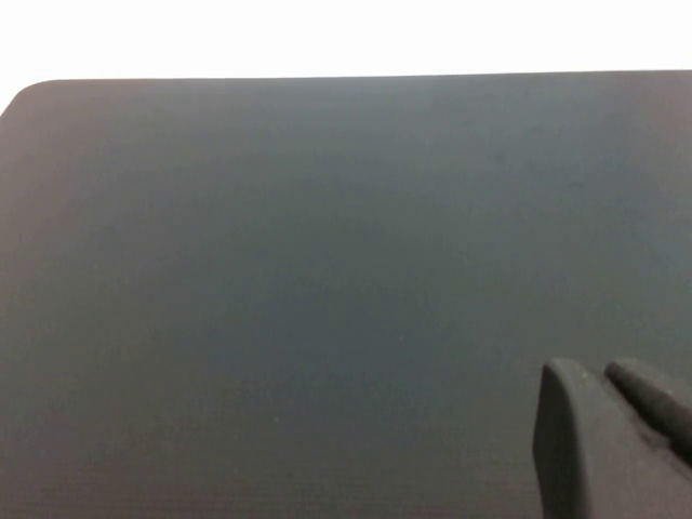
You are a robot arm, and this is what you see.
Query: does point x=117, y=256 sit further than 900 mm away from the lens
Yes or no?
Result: No
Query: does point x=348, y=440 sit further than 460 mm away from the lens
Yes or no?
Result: No
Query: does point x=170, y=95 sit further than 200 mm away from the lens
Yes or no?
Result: Yes
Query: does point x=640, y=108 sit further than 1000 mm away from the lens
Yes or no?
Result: No
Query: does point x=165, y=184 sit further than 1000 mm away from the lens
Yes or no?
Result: No
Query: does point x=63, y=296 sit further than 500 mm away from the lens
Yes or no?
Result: No
